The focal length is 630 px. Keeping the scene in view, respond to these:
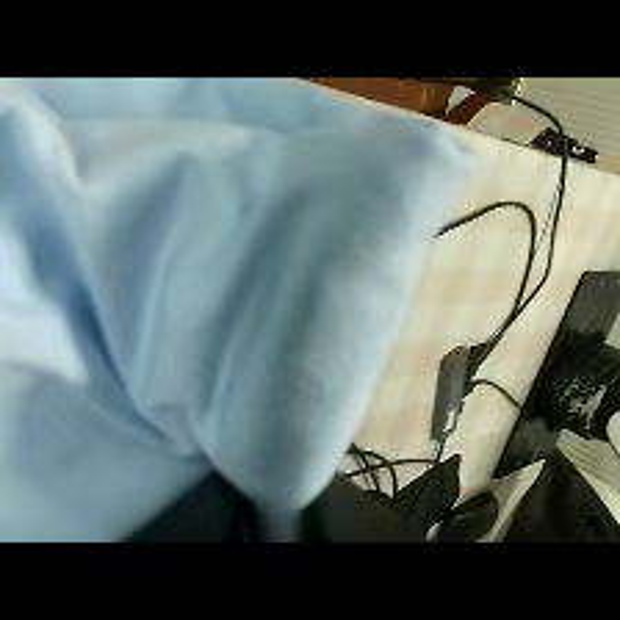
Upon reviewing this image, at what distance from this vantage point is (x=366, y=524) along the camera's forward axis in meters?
0.141

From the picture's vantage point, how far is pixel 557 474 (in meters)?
0.907
